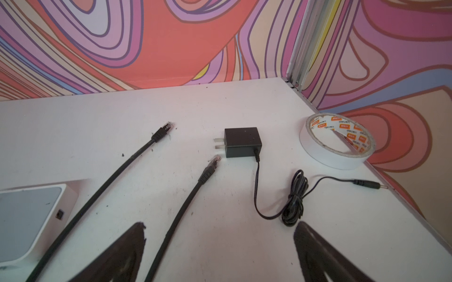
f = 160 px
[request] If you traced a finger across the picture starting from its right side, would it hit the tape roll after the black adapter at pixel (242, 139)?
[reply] no
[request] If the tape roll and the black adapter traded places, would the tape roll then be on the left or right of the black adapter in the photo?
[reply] left
